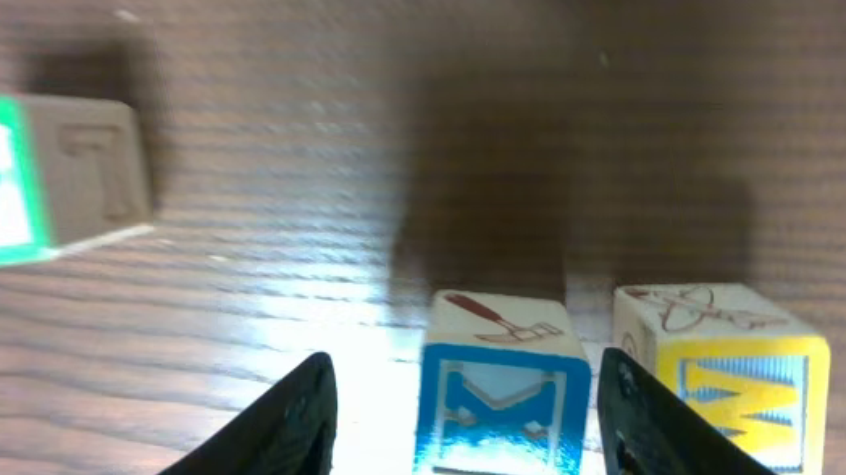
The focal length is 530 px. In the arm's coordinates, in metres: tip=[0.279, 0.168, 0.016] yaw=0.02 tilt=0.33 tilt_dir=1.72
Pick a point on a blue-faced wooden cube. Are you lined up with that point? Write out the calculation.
Blue-faced wooden cube: at (504, 370)
Spot straight below the gripper: (457, 397)
Offset right in the image ≈ 0.008 m
Offset up in the image ≈ 0.006 m
Image right, in the arm's axes = (cos(yaw), sin(yaw)) = (cos(0.02), sin(0.02)) = (1.000, 0.020)
Image up, in the arm's axes = (-sin(yaw), cos(yaw)) = (-0.020, 1.000)
Move = offset right · image right + offset up · image up = 0.008 · (1.000, 0.020) + 0.006 · (-0.020, 1.000) = (0.008, 0.006) m
Target = tip + move = (0.279, 0.168) + (0.008, 0.006) = (0.287, 0.174) m
Length of the move = √(0.008² + 0.006²) = 0.010 m
Lined up (within 0.02 m)? 0.010 < 0.02, so yes
